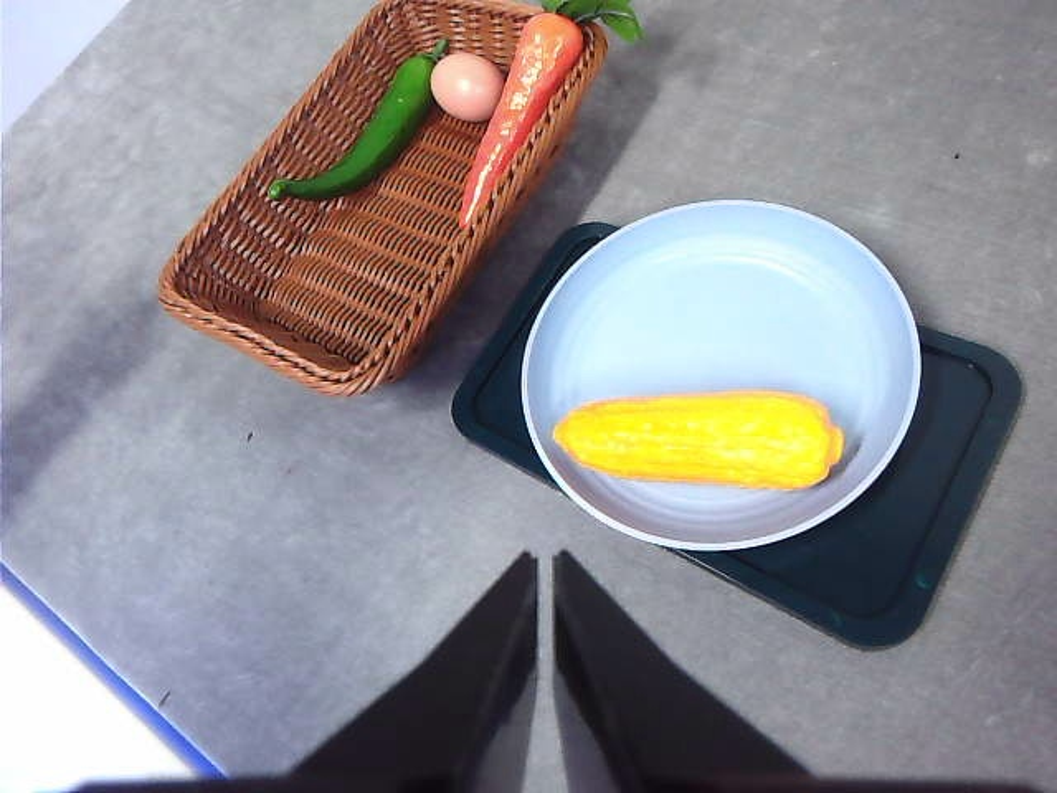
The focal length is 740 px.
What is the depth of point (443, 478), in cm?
42.9
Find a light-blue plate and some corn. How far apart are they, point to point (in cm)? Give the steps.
Light-blue plate: at (714, 296), depth ~ 42.6 cm
Corn: at (750, 438), depth ~ 34.2 cm
Offset in the image plane ~ 7.6 cm
Depth offset = 42.6 - 34.2 = 8.4 cm
Total distance = sqrt(offset in the image plane**2 + depth offset**2) = sqrt(7.6**2 + 8.4**2) = 11.3 cm
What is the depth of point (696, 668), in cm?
35.0
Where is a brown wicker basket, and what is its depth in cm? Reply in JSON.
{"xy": [332, 289], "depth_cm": 50.4}
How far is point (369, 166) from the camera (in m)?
0.52
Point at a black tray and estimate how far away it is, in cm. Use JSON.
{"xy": [861, 577], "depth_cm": 34.4}
